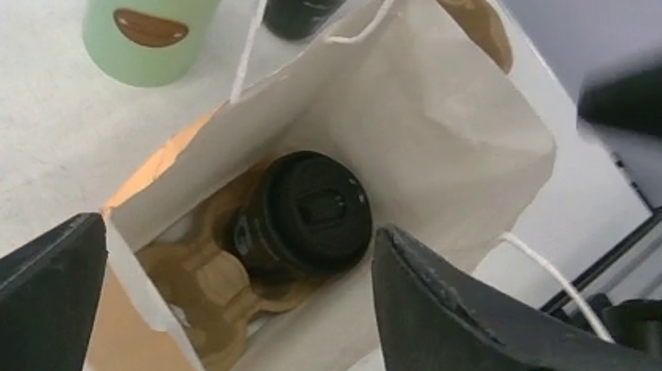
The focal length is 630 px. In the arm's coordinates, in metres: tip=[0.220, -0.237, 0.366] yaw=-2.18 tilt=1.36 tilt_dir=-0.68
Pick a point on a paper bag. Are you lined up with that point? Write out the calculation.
Paper bag: at (392, 94)
Where the gripper would land if it went straight down: (156, 313)
Offset right in the image ~ 0.139 m
Offset up in the image ~ 0.153 m
Image right, in the arm's axes = (cos(yaw), sin(yaw)) = (cos(-2.18), sin(-2.18)) = (-0.572, -0.820)
Image up, in the arm's axes = (-sin(yaw), cos(yaw)) = (0.820, -0.572)
Move = offset right * image right + offset up * image up = 0.139 * (-0.572, -0.820) + 0.153 * (0.820, -0.572) = (0.046, -0.201) m
Goal = tip + move = (0.220, -0.237) + (0.046, -0.201) = (0.266, -0.438) m
Distance to move = sqrt(0.046**2 + (-0.201)**2) = 0.206 m
Lined up (within 0.02 m)? 0.206 >= 0.02, so no
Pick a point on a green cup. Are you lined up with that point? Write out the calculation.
Green cup: at (150, 15)
Where the gripper would land if it went straight down: (156, 313)
Offset right in the image ~ 0.002 m
Offset up in the image ~ 0.252 m
Image right, in the arm's axes = (cos(yaw), sin(yaw)) = (cos(-2.18), sin(-2.18)) = (-0.572, -0.820)
Image up, in the arm's axes = (-sin(yaw), cos(yaw)) = (0.820, -0.572)
Move = offset right * image right + offset up * image up = 0.002 * (-0.572, -0.820) + 0.252 * (0.820, -0.572) = (0.205, -0.146) m
Goal = tip + move = (0.220, -0.237) + (0.205, -0.146) = (0.425, -0.383) m
Distance to move = sqrt(0.205**2 + (-0.146)**2) = 0.252 m
Lined up (within 0.02 m)? 0.252 >= 0.02, so no
